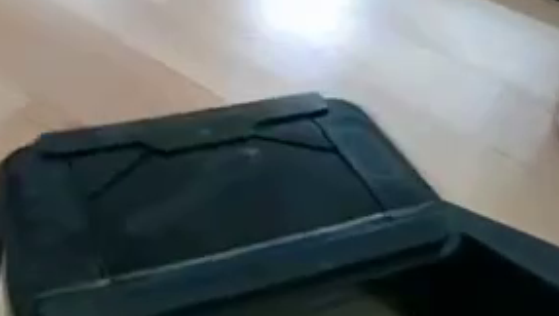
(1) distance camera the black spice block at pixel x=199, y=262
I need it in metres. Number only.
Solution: 0.07
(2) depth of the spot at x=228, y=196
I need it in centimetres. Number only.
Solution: 8
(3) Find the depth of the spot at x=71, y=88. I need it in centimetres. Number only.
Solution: 21
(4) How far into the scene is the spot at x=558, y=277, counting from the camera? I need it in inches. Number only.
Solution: 3
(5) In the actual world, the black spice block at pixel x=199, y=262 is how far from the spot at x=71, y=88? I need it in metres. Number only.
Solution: 0.16
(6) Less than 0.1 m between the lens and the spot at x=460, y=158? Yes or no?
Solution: No
